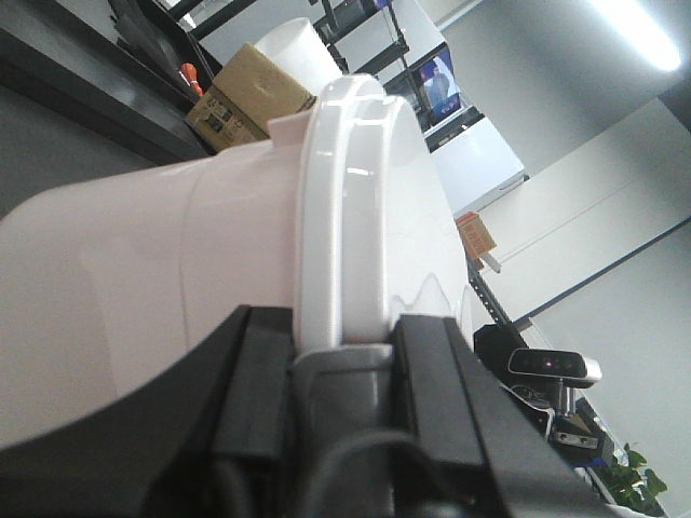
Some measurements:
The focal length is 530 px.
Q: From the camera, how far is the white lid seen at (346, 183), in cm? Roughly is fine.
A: 12 cm
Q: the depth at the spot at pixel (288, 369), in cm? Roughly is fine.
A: 9 cm
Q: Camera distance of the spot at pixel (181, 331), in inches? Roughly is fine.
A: 5 in
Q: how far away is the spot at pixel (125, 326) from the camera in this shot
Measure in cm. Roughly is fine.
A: 14 cm
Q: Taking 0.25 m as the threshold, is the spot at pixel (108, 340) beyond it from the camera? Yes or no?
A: no
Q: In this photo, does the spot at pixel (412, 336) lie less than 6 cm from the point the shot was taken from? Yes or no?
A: no
